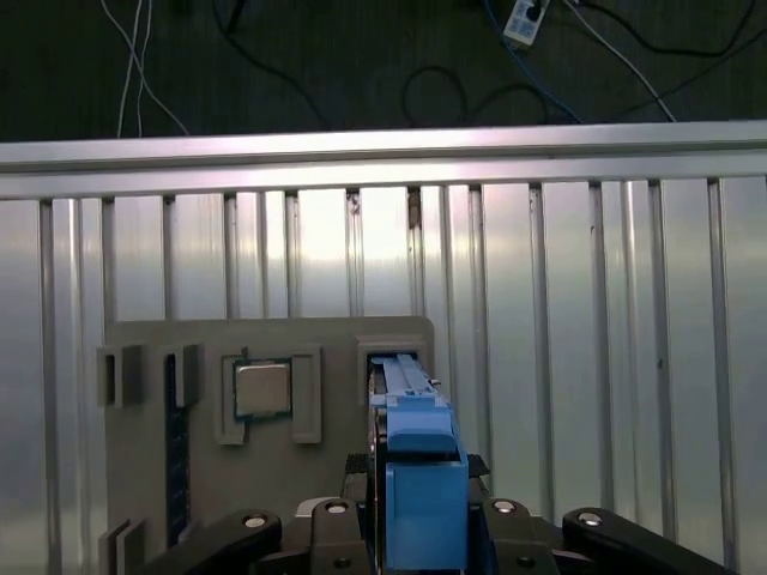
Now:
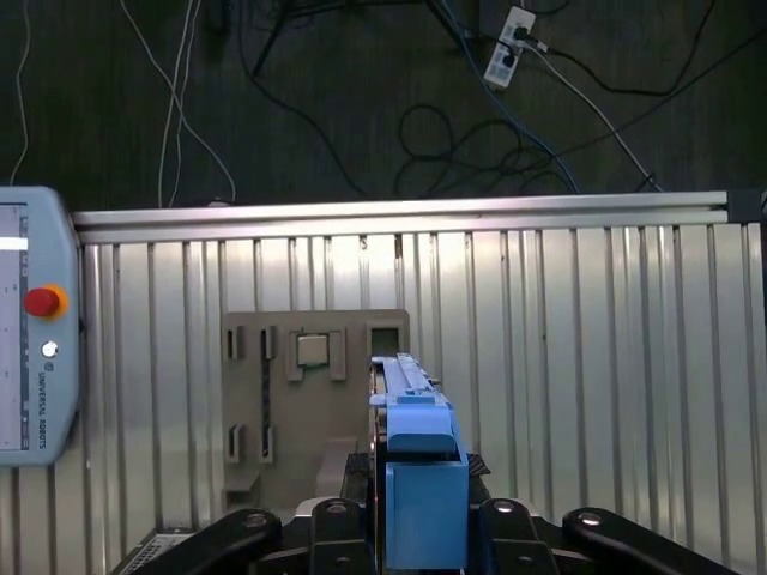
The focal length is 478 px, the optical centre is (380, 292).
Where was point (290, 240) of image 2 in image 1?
[227, 197]
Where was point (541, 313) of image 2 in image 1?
[657, 323]
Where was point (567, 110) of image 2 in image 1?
[602, 74]
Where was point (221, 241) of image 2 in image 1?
[106, 199]
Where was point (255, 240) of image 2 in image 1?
[166, 196]
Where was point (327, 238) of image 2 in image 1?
[291, 195]
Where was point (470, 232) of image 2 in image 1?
[537, 185]
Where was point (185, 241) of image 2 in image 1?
[44, 199]
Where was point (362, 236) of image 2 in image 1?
[351, 190]
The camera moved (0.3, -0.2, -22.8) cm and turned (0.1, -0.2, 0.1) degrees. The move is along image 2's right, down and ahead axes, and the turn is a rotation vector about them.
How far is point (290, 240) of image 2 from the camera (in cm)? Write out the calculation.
Same point in image 1: (227, 197)
Lens distortion: small
Without the rotation = (227, 197) rotated by (-0.1, 0.2, -0.1) degrees = (229, 198)
Parallax in x = 229 − 290 = -61 px
Pixels from centre = 229 − 380 = -151 px
Depth = (focal length × move right − pixels from centre × move ahead) / parallax = (478 × 0.3 − (-151) × (-22.8)) / (-61) = (143.4 − 3442.8) / (-61) = -3299.4 / (-61) = 54.1 cm
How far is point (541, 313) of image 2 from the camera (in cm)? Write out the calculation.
Same point in image 1: (657, 323)
Lens distortion: small
Without the rotation = (657, 323) rotated by (-0.1, 0.2, -0.1) degrees = (659, 323)
Parallax in x = 659 − 541 = 118 px
Pixels from centre = 659 − 380 = 279 px
Depth = (focal length × move right − pixels from centre × move ahead) / parallax = (478 × 0.3 − 279 × (-22.8)) / 118 = (143.4 − (-6361.2)) / 118 = 6504.6 / 118 = 55.1 cm
